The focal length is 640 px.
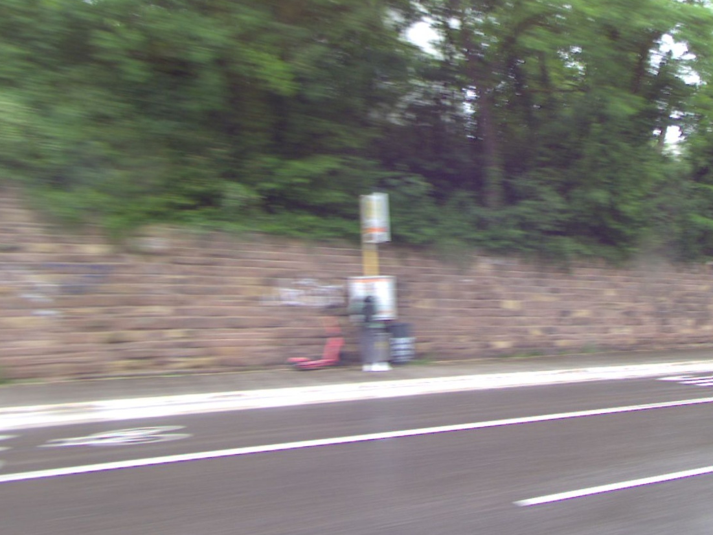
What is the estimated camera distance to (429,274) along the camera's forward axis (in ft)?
46.9

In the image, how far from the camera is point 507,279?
1499 centimetres

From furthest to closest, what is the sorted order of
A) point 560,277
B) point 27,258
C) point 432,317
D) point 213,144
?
point 560,277 > point 432,317 > point 213,144 > point 27,258

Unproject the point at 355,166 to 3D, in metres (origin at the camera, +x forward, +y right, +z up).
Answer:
(15.66, 0.03, 2.35)

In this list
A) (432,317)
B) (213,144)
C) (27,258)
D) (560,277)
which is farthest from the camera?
(560,277)

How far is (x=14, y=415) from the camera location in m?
9.11

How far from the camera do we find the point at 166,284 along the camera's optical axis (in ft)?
40.4

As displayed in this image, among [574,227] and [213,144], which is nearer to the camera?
[213,144]

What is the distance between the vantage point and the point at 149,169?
41.0 feet

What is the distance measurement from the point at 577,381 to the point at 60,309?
944 cm

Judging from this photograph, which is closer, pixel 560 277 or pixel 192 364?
pixel 192 364

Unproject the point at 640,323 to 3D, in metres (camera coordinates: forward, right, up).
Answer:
(16.55, 7.78, -1.46)

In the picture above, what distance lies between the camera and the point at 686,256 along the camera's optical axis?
17.4 m

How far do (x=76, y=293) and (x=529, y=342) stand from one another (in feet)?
31.6

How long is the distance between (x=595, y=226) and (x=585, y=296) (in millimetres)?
2498

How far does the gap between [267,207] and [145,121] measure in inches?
107

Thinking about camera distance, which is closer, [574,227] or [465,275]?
[465,275]

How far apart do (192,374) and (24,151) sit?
4.50m

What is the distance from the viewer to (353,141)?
14009mm

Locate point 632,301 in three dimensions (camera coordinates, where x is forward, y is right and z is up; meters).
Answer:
(16.50, 7.53, -0.88)

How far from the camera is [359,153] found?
15.9 meters

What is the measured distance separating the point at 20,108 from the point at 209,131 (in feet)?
10.3

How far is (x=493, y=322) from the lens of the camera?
1481 centimetres
